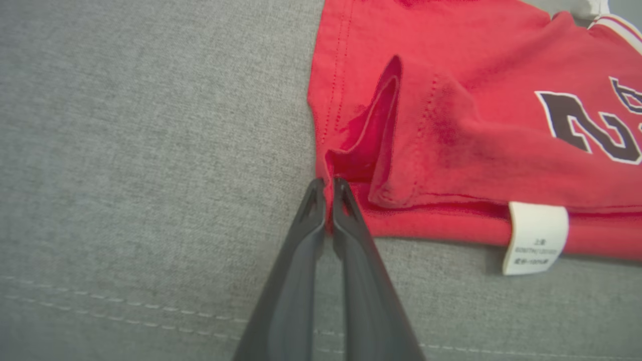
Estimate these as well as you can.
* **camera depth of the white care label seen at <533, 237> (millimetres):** 98
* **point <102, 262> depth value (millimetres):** 80
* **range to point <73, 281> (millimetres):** 77
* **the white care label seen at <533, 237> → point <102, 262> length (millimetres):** 164
